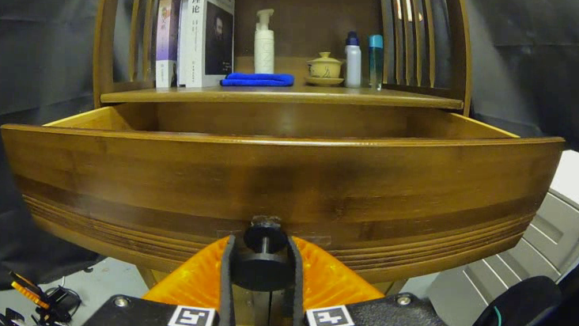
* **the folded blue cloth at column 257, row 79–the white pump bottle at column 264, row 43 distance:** 10.4 centimeters.
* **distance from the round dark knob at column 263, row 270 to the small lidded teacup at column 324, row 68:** 48.8 centimeters.
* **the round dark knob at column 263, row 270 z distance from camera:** 12.5 centimeters.
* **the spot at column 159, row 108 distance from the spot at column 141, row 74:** 8.8 centimeters.
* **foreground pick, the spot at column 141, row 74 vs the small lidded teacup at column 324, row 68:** The spot at column 141, row 74.
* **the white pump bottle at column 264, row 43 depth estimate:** 49.7 centimeters.
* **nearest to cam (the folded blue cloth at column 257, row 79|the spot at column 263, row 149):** The spot at column 263, row 149.
